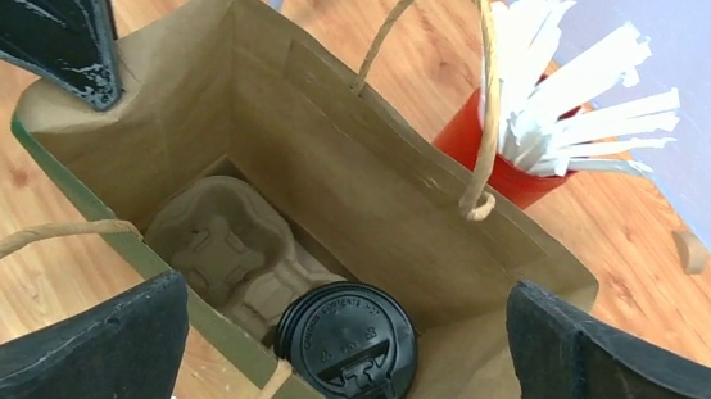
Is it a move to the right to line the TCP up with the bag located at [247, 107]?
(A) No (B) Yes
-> (A) No
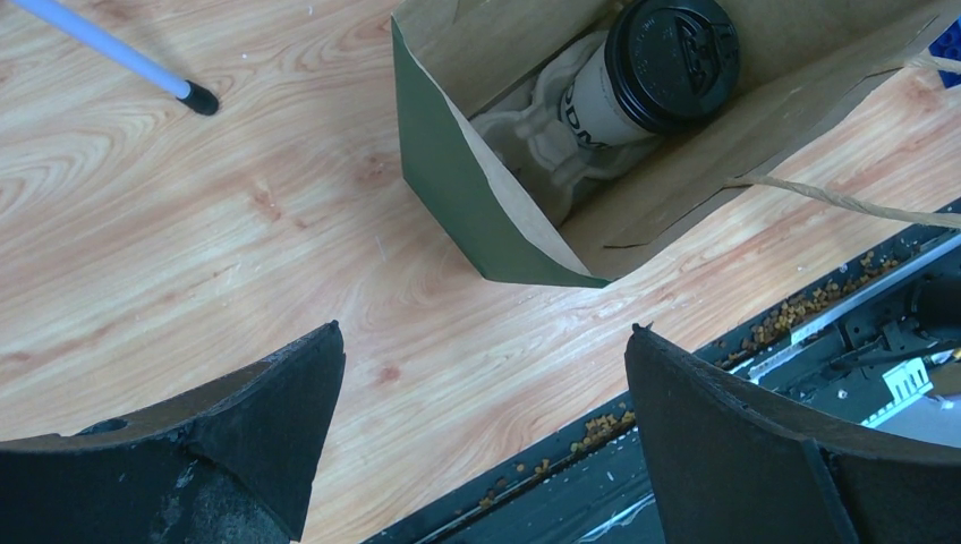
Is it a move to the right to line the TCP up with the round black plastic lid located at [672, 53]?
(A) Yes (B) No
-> (A) Yes
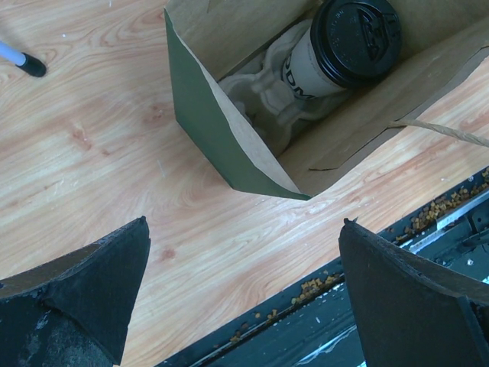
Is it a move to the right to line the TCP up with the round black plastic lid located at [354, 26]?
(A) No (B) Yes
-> (B) Yes
